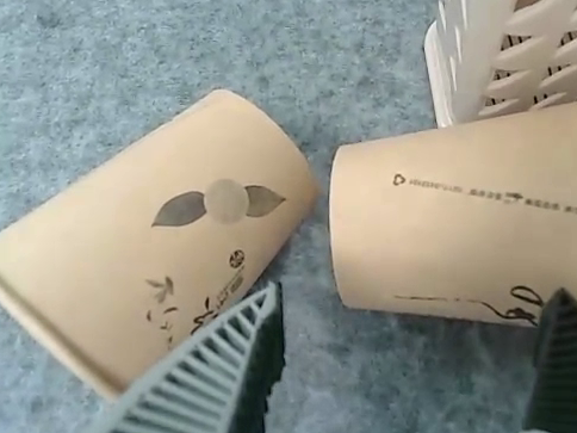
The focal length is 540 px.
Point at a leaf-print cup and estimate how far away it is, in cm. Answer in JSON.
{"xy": [141, 265], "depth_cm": 13.5}
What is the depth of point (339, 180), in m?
0.142
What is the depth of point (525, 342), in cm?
16.9
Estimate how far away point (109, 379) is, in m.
0.126
